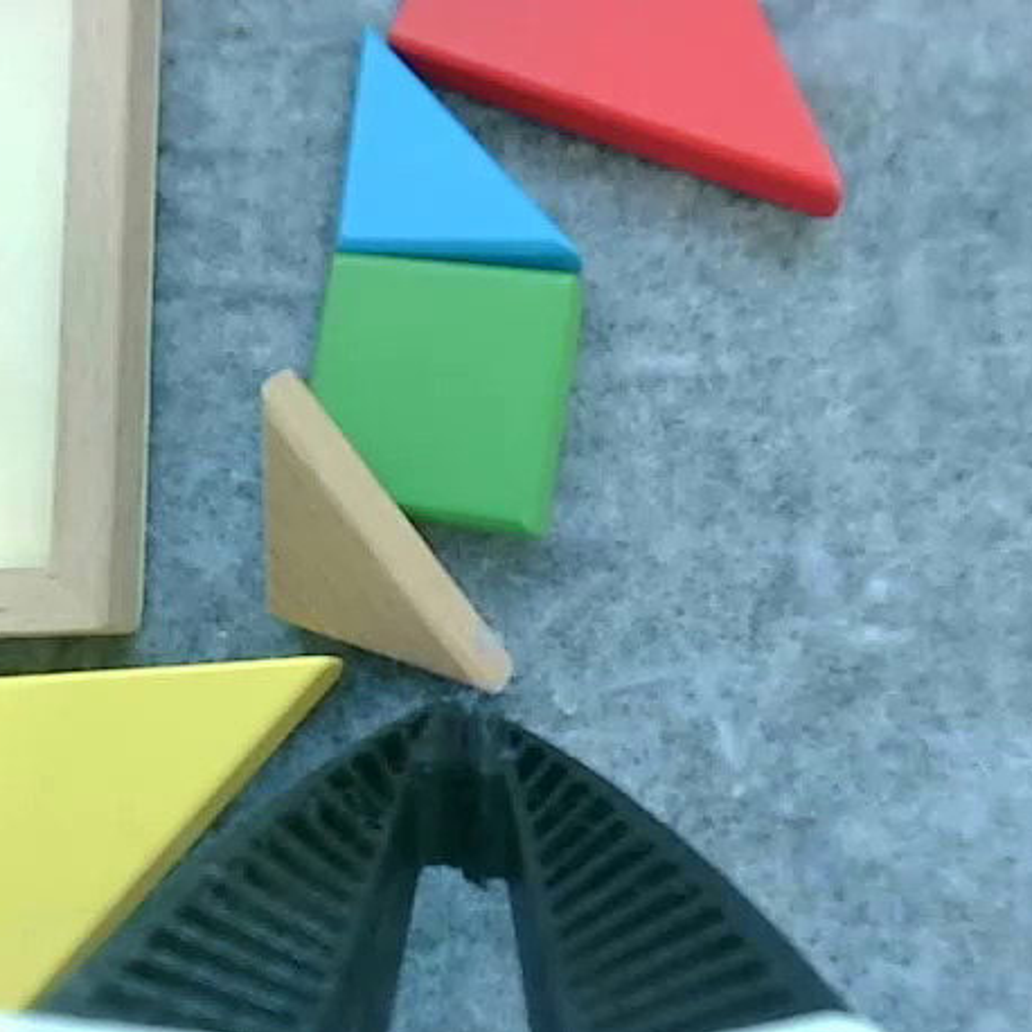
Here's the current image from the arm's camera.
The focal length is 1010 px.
Query: A horizontal line sweeps down the photo from the top edge. Which of the tan triangle located at x=357, y=575 or the red triangle located at x=681, y=84 does it touch first?
Result: the red triangle
Query: Measuring how far the tan triangle located at x=357, y=575 is from the red triangle located at x=681, y=84, with the tape's end hooked on the red triangle located at x=681, y=84, which way does the tape run across the photo: left or right?
Result: left
Query: Shove the red triangle located at x=681, y=84 toward the blue triangle located at x=426, y=197: does it go left or right in this picture?
Result: left
Query: Turn this picture through a full turn: is the tan triangle located at x=357, y=575 then on the left or right of it?
Result: left
Query: If the centre marker had to be moved to sit on the yellow triangle located at x=32, y=801, should the marker go right or left?
Result: left
Query: If the yellow triangle located at x=32, y=801 were slid straight toward the green square, would it move right or left across the image?
Result: right
